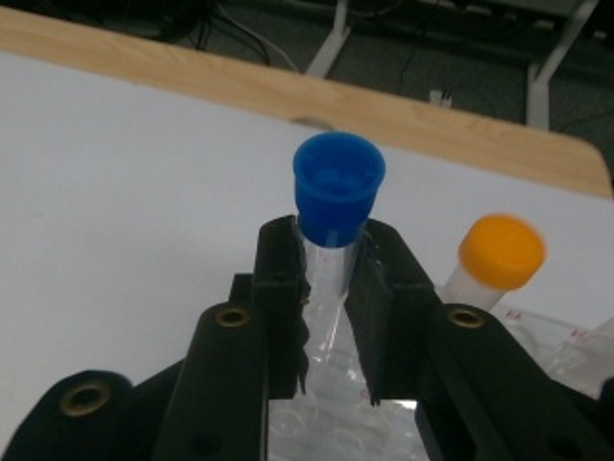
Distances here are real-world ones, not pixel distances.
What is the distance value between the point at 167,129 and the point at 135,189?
0.209ft

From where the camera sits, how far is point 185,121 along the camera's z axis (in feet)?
1.053

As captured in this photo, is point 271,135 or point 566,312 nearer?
point 566,312

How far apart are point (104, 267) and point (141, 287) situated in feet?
0.086

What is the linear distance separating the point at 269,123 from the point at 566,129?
1393 millimetres

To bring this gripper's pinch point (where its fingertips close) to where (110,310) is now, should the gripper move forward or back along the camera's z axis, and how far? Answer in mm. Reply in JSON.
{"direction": "forward", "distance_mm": 108}

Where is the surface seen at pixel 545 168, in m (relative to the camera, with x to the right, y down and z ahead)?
(0.198, -0.052, 0.356)

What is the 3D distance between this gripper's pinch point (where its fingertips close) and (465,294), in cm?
5.2

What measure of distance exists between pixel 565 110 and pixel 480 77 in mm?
299

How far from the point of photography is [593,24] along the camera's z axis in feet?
5.660

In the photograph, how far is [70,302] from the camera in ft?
0.724

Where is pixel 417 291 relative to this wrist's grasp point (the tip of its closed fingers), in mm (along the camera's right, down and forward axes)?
(18, 5, -36)

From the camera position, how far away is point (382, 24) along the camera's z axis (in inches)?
68.07

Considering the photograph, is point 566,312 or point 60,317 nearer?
point 60,317

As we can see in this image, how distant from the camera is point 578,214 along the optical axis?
301mm

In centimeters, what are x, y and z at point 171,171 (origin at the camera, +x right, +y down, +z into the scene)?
(-9.5, -4.1, 28.8)

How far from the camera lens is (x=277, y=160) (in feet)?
1.002

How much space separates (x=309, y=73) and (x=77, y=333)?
1347 millimetres

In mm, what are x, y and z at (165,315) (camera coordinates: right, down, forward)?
(-77, 46, 222)

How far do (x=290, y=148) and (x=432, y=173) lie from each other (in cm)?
10.7

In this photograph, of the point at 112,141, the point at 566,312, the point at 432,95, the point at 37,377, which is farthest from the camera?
the point at 432,95

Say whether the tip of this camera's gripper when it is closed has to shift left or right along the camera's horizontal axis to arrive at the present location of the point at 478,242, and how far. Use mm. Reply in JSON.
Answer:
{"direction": "right", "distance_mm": 46}

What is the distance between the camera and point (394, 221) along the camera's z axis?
28.0cm

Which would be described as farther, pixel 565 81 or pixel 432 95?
pixel 565 81

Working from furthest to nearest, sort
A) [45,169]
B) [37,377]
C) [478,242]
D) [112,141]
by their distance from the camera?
1. [112,141]
2. [45,169]
3. [37,377]
4. [478,242]

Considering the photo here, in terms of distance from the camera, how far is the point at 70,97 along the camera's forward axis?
0.327 metres

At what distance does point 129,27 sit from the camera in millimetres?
1497
